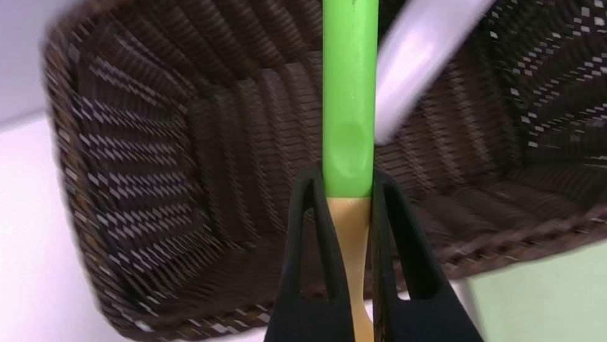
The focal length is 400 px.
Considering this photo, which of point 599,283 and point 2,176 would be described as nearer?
point 599,283

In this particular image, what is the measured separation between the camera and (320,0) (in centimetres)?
25.9

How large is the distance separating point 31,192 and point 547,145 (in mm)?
413

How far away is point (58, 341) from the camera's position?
0.33m

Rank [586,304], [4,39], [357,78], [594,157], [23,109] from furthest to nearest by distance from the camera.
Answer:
[23,109] > [4,39] > [586,304] > [594,157] > [357,78]

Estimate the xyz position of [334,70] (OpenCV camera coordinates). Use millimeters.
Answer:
(8, -27, 106)

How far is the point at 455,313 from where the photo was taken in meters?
0.08

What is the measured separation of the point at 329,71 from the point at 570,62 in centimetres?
17.9

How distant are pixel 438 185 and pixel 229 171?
0.506ft

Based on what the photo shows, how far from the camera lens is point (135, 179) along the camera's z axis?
0.845ft

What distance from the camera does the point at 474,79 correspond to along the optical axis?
0.28 m

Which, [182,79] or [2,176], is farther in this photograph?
[2,176]

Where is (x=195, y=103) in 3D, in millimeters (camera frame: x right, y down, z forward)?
(-86, -53, 321)

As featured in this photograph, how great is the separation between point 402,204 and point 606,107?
0.16 m

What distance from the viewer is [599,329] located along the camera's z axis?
0.24 m

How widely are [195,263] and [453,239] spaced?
16.9 centimetres

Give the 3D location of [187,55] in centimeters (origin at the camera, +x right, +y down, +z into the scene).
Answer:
(-8.0, -7.9, 28.2)

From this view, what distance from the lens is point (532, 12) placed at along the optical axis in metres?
0.23

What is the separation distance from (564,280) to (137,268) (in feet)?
0.88

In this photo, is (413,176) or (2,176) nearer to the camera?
(413,176)

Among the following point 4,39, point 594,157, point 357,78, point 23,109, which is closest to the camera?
point 357,78

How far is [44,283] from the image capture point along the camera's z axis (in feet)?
1.12

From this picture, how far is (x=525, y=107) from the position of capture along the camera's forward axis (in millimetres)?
258
